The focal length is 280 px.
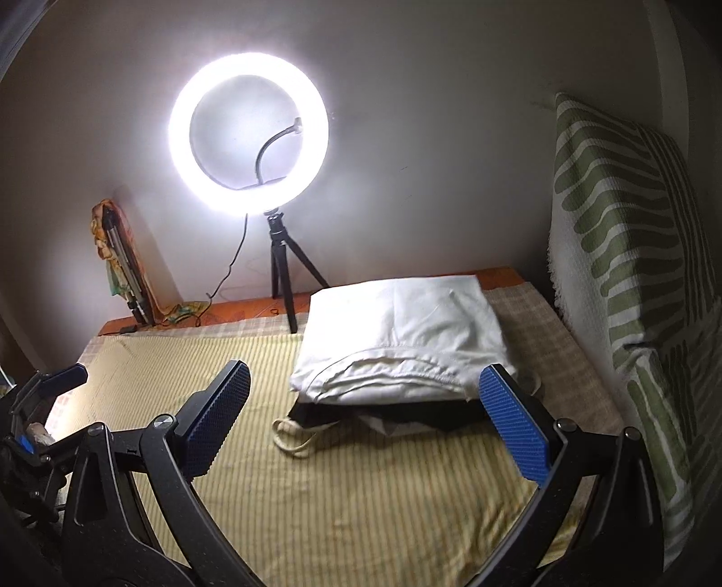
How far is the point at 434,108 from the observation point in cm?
39.3

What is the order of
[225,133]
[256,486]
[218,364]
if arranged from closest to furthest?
[256,486] < [225,133] < [218,364]

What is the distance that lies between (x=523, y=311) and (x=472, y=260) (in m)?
0.17

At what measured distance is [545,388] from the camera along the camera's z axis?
1.017 feet

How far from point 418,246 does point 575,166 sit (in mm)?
375

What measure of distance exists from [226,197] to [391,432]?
16.76 inches

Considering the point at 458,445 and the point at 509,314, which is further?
the point at 509,314

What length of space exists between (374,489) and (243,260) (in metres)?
0.48

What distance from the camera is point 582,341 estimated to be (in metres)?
0.37

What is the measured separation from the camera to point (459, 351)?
0.982 ft

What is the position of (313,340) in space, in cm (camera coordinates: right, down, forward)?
(-5.9, 7.2, 35.8)

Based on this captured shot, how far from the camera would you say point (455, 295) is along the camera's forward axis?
1.178 feet

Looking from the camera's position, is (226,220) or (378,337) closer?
(378,337)

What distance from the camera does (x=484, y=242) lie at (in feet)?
1.77

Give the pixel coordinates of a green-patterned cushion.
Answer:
(632, 253)

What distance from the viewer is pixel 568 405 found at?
277 mm

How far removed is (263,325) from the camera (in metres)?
0.51

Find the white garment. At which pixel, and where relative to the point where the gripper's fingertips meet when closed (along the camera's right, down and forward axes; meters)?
(402, 339), offset (0.052, 0.029, 0.202)

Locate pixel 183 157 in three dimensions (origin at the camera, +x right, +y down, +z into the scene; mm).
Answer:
(-275, -201, 340)
